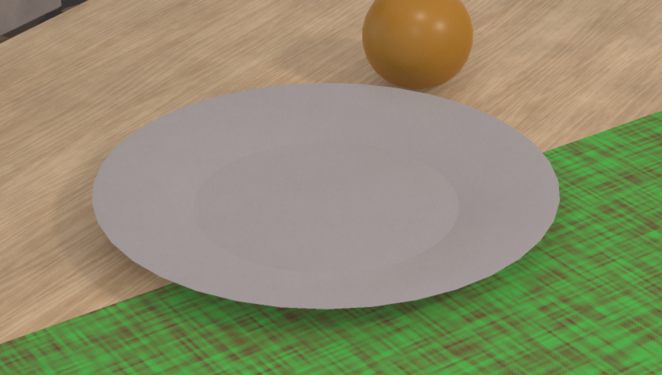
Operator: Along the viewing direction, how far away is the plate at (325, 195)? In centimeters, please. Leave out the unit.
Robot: 89.6
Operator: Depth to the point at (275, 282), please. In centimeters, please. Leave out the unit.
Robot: 80.5
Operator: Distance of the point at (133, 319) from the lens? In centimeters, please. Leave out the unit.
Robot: 79.8
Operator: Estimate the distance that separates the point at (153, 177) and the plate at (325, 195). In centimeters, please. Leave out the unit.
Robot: 9.4
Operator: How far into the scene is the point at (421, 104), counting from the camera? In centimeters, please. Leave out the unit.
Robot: 96.9
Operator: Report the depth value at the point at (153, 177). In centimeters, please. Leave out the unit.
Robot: 89.9
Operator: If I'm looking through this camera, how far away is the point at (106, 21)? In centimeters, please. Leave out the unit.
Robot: 111.7
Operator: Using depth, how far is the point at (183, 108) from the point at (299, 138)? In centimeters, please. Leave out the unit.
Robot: 7.0
